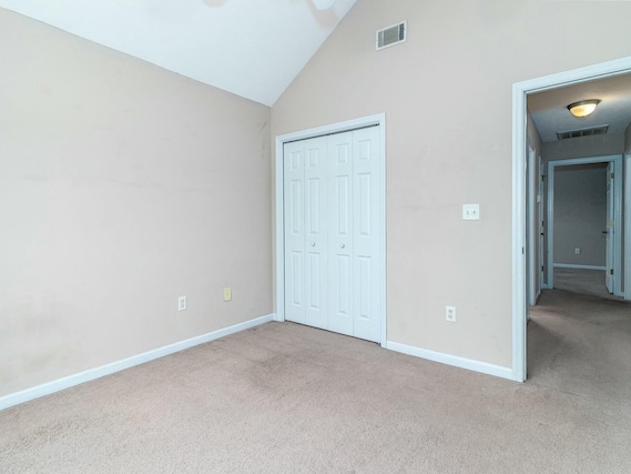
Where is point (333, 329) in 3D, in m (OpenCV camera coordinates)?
(0.18, 0.94, 3.62)

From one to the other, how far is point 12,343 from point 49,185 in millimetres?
1027

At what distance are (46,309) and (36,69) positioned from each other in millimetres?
1567

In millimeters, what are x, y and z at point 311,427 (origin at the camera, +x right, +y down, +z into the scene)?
(-25, 1039, 1938)

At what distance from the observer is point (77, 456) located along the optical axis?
169 centimetres

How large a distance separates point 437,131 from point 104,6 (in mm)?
2517

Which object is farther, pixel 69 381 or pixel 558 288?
pixel 558 288

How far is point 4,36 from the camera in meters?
2.11

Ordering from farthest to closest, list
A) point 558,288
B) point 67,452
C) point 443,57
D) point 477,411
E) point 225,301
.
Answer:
point 558,288
point 225,301
point 443,57
point 477,411
point 67,452

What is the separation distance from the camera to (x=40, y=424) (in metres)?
1.97

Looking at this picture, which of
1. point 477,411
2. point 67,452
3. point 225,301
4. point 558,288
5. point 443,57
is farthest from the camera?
point 558,288

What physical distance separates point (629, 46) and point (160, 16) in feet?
9.96

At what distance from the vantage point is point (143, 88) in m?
2.82

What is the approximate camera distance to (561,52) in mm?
2342

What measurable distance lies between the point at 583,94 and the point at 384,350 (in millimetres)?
3305

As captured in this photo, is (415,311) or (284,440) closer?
(284,440)

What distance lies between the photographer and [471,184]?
270cm

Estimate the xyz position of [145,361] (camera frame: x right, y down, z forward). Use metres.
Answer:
(-1.38, 1.01, 2.85)

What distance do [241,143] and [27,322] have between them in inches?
92.1

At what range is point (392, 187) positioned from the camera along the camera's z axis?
3080mm

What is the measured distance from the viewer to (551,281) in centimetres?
590

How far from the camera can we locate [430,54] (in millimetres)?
2849

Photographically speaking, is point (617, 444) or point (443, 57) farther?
point (443, 57)
